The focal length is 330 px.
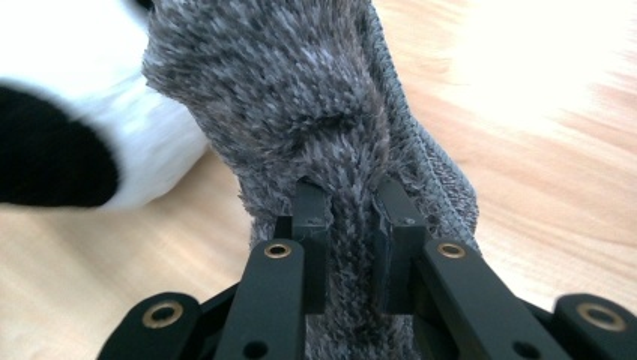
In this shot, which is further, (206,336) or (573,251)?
(573,251)

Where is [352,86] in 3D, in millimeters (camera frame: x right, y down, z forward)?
(9, -25, 86)

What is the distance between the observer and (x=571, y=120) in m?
0.21

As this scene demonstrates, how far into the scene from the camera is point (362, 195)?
0.296 ft

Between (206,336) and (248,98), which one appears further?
(248,98)

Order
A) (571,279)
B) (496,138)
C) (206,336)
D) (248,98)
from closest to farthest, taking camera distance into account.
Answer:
1. (206,336)
2. (248,98)
3. (571,279)
4. (496,138)

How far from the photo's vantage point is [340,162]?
90 millimetres

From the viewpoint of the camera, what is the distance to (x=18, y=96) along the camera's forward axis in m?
0.12

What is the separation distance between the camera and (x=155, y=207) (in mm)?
210

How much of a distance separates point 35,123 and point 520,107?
26.7cm

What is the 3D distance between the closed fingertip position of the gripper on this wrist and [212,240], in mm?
116

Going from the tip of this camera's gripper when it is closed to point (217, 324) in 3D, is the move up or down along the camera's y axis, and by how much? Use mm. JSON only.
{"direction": "down", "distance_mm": 22}

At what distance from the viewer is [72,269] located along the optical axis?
0.20 m

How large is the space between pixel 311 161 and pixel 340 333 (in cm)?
5.1

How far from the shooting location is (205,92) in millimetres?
85

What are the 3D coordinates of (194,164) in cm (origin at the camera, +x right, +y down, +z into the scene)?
(-8.3, -1.0, 22.1)

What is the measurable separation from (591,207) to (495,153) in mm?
60

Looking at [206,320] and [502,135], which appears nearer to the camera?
[206,320]

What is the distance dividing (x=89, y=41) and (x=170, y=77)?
0.09 m

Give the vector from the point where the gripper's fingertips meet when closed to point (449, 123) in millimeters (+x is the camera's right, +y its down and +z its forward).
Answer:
(80, -44, 107)

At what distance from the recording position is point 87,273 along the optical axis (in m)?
0.20

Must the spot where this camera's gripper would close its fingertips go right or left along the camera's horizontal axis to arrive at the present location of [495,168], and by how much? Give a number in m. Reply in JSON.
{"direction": "right", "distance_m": 0.102}

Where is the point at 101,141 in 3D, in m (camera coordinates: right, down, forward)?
(-0.097, -0.017, 0.146)

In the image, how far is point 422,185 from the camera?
0.12m

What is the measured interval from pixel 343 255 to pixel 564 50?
257 millimetres

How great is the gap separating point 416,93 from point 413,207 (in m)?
0.17

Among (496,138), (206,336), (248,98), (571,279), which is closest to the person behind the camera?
(206,336)
